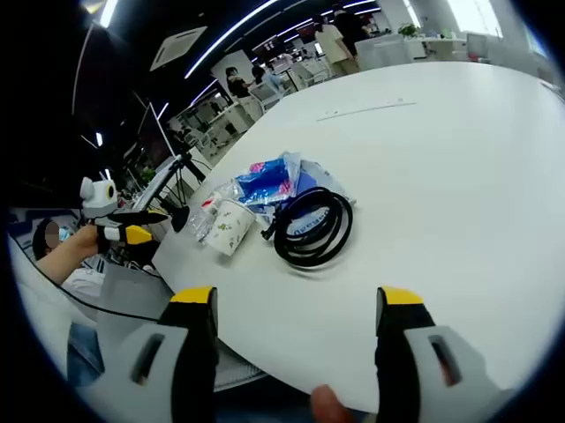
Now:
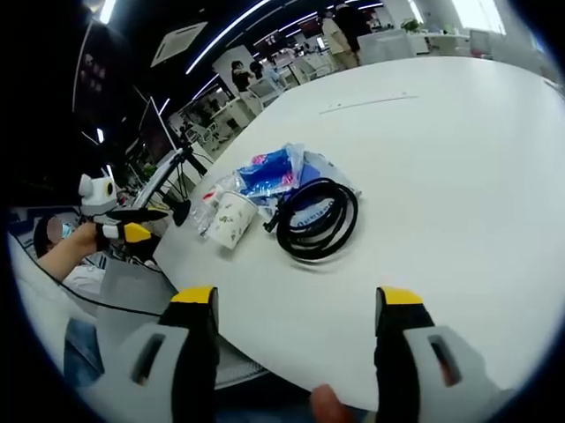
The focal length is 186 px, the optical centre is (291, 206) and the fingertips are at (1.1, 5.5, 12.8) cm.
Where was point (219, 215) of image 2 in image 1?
[217, 223]
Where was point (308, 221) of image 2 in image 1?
[304, 230]
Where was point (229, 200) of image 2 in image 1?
[227, 208]
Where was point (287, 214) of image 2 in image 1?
[284, 222]
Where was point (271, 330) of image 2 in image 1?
[269, 335]
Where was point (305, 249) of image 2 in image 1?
[302, 257]
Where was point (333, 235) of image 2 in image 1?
[328, 243]
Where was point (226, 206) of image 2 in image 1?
[224, 214]
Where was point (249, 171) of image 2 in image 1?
[247, 179]
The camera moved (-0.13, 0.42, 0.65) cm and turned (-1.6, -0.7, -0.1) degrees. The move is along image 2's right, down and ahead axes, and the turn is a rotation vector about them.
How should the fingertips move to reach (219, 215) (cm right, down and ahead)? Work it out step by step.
In image 1: (217, 223)
Lens distortion: small
With the camera's turn undone = (217, 223) rotated by (1.6, 0.7, 0.1) degrees = (220, 218)
Disparity in y = 218 − 215 = 3 px, too small to triangulate
Depth by eye ≈ 27.7 cm
Right of the camera ≈ -11.3 cm
Down from the camera ≈ 1.4 cm
Offset = (right, down, depth) − fingertips = (-11.3, 1.4, 27.7) − (1.1, 5.5, 12.8) = (-12.4, -4.1, 14.9) cm
Between the fingers? no
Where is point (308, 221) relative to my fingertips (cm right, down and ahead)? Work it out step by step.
In image 1: (304, 230)
Lens distortion: small
With the camera's turn undone = (304, 230) rotated by (1.6, 0.7, 0.1) degrees = (306, 225)
Disparity in y = 225 − 221 = 4 px, too small to triangulate
Depth by eye ≈ 23.3 cm
Right of the camera = (x − centre x) × depth / focal length = (308 − 291) × 23.3 / 186 = 2.1 cm
Down from the camera = (y − centre y) × depth / focal length = (221 − 206) × 23.3 / 186 = 1.9 cm
Offset = (right, down, depth) − fingertips = (2.1, 1.9, 23.3) − (1.1, 5.5, 12.8) = (1.0, -3.6, 10.5) cm
Between the fingers? no
